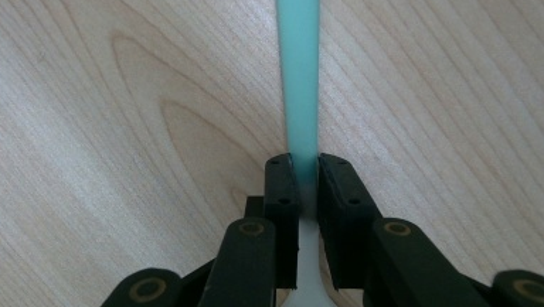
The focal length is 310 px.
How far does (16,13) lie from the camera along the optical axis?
0.109 m

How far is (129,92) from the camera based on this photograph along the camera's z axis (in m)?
0.111

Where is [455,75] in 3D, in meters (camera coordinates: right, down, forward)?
(0.065, -0.028, 0.108)

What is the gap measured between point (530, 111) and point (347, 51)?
7.0cm

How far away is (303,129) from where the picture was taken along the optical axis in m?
0.096

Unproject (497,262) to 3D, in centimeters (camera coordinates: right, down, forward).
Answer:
(8.7, 4.2, 11.4)

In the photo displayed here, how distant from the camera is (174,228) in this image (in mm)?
115

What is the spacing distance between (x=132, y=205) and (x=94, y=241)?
0.021 m

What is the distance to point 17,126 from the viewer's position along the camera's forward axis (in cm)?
11.2

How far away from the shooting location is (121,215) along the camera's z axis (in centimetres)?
11.5

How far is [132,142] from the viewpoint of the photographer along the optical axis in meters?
0.112

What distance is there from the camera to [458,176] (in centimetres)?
11.2

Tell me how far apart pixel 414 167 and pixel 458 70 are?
1.49 inches
